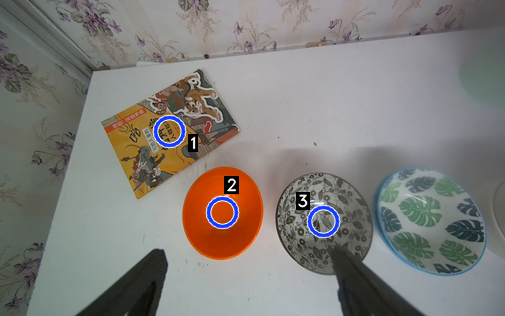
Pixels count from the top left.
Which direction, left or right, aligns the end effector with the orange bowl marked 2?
Should be left.
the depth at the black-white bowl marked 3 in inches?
About 10.6 inches from the camera.
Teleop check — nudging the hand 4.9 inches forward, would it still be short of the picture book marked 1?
yep
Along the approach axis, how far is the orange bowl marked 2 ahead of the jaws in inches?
Approximately 6.1 inches.
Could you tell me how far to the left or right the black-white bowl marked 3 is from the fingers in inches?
4.5 inches right, more or less.
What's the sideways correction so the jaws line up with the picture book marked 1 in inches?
Should be 6.4 inches left.
